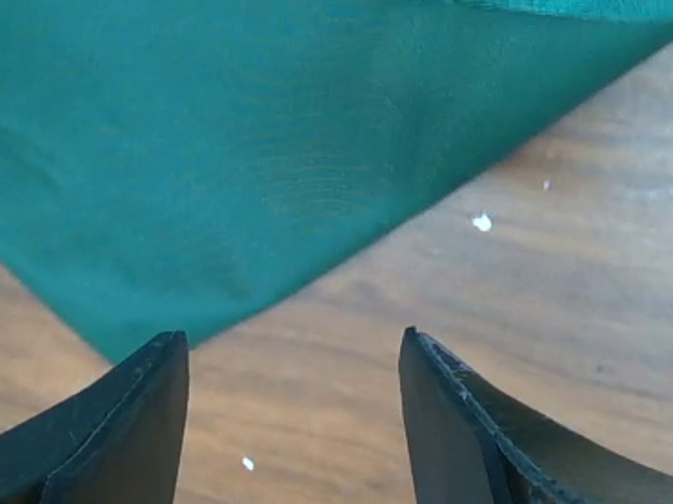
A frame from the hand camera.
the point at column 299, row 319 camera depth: 24.5 cm.
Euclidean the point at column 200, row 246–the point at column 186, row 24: 7.3 cm.
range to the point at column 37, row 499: 6.5 cm.
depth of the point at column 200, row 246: 24.1 cm.
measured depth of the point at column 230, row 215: 23.3 cm.
